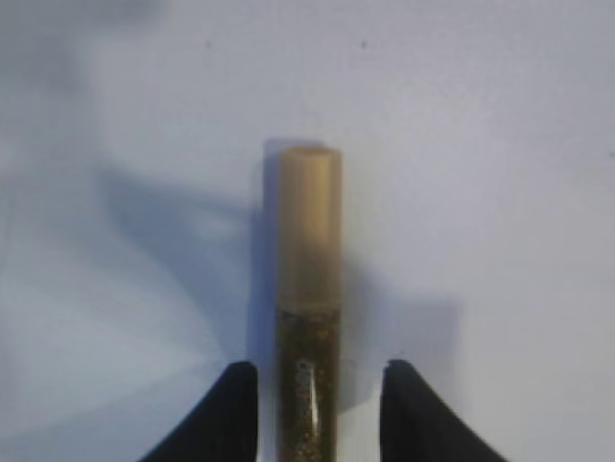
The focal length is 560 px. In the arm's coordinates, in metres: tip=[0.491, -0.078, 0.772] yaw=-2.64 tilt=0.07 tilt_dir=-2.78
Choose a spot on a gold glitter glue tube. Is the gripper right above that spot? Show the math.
Gold glitter glue tube: pixel (306, 341)
Where the gripper would land: (320, 400)
Offset right in the picture: about -0.003 m
Offset up in the picture: about 0.018 m
Picture right, in the arm's axes = (cos(yaw), sin(yaw)) = (cos(-2.64), sin(-2.64)) = (-0.877, -0.481)
Picture up, in the arm's axes = (-sin(yaw), cos(yaw)) = (0.481, -0.877)
Move = offset right * picture right + offset up * picture up = -0.003 * (-0.877, -0.481) + 0.018 * (0.481, -0.877) = (0.011, -0.014) m
Goal = tip + move = (0.491, -0.078) + (0.011, -0.014) = (0.502, -0.092) m
Length of the move = sqrt(0.011^2 + (-0.014)^2) = 0.018 m
Lined up (within 0.02 m)? 0.018 < 0.02, so yes
